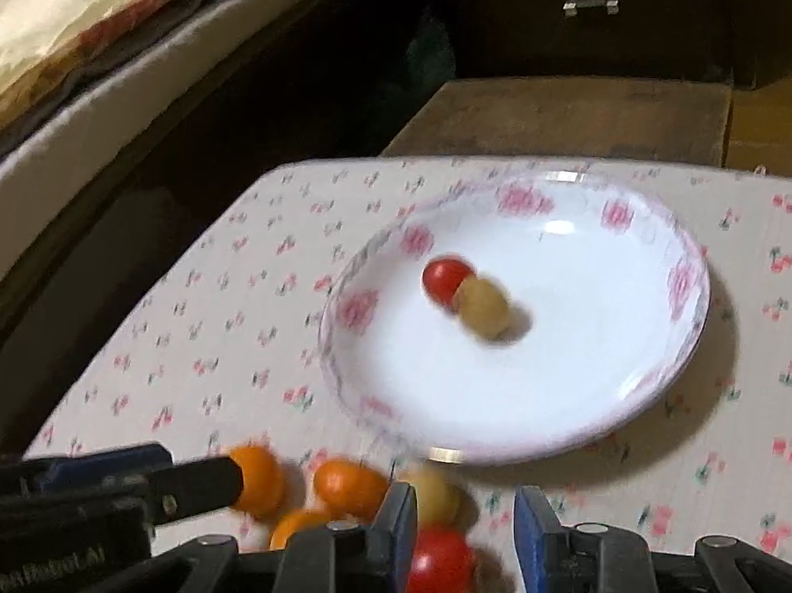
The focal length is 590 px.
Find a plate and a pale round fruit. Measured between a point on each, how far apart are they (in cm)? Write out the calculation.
Plate: at (604, 279), depth: about 29.6 cm
Pale round fruit: at (481, 303), depth: about 27.9 cm
Offset in the image plane: about 6.6 cm
Depth offset = 29.6 - 27.9 = 1.7 cm
Straight-line distance = sqrt(offset in the image plane^2 + depth offset^2) = sqrt(6.6^2 + 1.7^2) = 6.8 cm
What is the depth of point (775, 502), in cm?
20.6
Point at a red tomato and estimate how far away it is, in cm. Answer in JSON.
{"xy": [441, 574], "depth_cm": 20.5}
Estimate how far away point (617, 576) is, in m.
0.080
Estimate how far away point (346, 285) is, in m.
0.308
